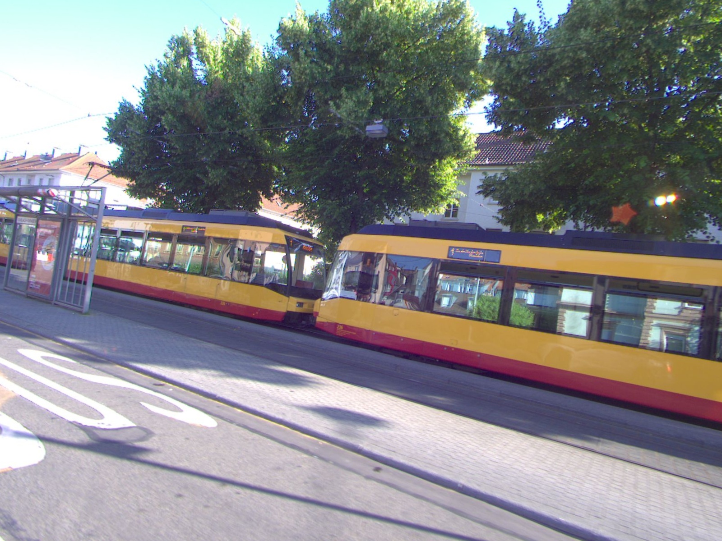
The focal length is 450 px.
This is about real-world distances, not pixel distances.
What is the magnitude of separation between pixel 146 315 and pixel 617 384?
11.5 meters

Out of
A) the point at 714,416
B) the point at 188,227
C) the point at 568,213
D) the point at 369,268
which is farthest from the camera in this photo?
the point at 188,227

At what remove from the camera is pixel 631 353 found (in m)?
8.14

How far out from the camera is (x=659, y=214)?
12666 millimetres

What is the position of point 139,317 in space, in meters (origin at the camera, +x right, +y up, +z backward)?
(-5.70, -1.18, -11.65)

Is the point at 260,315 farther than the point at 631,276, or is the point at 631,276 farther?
the point at 260,315

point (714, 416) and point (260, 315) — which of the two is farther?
point (260, 315)

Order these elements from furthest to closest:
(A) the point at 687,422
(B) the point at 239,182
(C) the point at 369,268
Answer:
(B) the point at 239,182 > (C) the point at 369,268 > (A) the point at 687,422

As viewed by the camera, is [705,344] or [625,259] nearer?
[705,344]

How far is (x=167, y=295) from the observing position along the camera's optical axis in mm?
15778

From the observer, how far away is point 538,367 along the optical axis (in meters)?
8.98

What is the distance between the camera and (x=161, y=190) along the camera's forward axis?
83.4 ft

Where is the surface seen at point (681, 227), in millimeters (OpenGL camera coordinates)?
(8692, 1120, -11821)

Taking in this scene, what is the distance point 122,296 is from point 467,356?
40.7 ft

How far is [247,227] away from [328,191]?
5.03 meters

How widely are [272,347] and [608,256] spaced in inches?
285

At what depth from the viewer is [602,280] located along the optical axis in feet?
28.2

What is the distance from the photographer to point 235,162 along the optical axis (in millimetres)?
22164

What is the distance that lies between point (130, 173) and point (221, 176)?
23.0 feet

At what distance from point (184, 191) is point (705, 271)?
2291 centimetres

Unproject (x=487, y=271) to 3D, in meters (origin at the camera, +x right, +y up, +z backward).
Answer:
(3.48, -0.03, -12.13)

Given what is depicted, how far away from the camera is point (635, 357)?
8107 mm

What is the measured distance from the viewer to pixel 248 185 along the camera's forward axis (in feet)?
78.0
